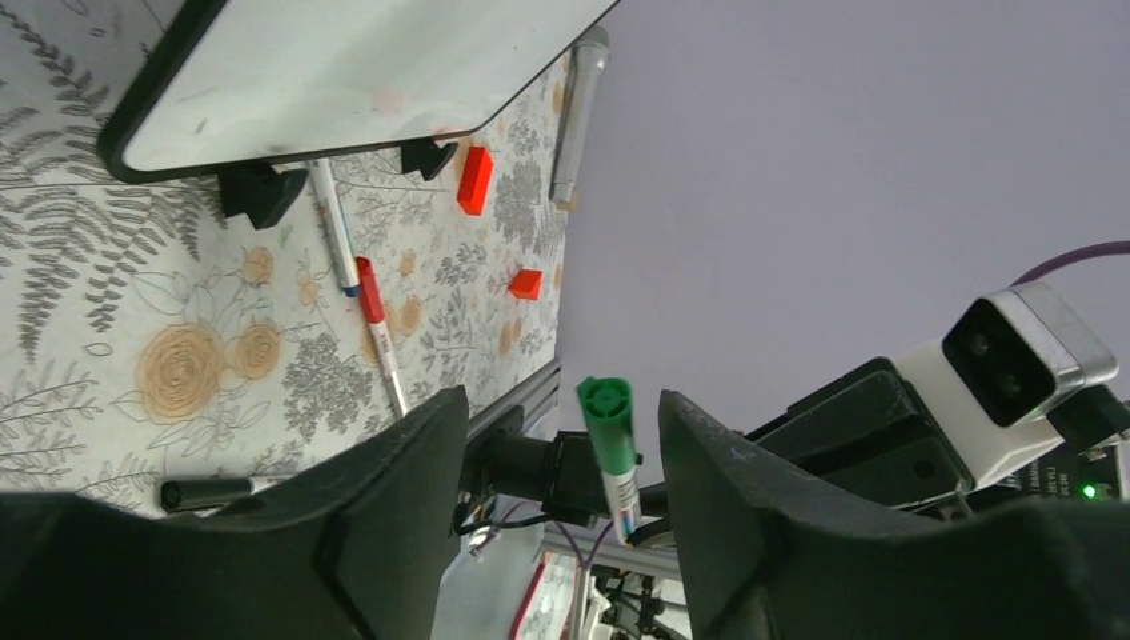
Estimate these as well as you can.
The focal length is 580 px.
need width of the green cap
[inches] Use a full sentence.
The real-world width of the green cap is close to 0.4 inches.

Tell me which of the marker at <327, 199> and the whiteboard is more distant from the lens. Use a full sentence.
Of the marker at <327, 199> and the whiteboard, the one sitting further away is the marker.

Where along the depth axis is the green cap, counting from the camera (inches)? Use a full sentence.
Looking through the camera, the green cap is about 5.4 inches away.

